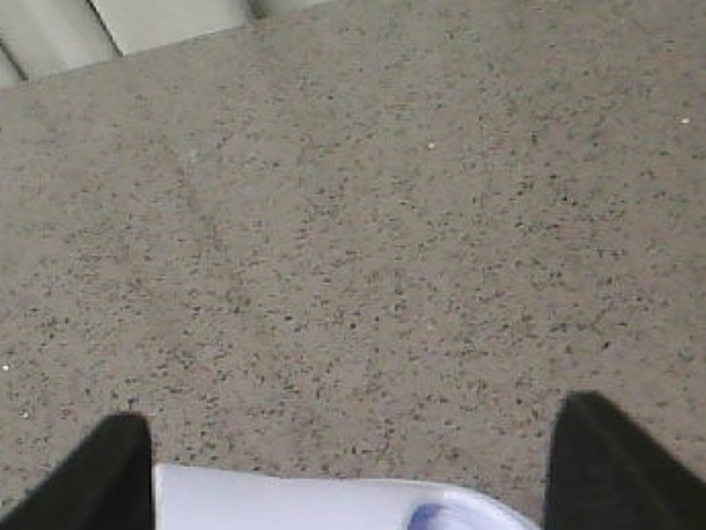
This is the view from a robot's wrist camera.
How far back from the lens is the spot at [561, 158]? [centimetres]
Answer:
roughly 44.4 centimetres
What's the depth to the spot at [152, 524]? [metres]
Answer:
roughly 0.110 metres
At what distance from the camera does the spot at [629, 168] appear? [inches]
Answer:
roughly 16.7 inches
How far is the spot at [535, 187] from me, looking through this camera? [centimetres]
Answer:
roughly 43.5 centimetres
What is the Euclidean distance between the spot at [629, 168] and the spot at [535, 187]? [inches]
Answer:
roughly 1.6 inches
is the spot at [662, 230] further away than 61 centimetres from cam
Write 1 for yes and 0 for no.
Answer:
0
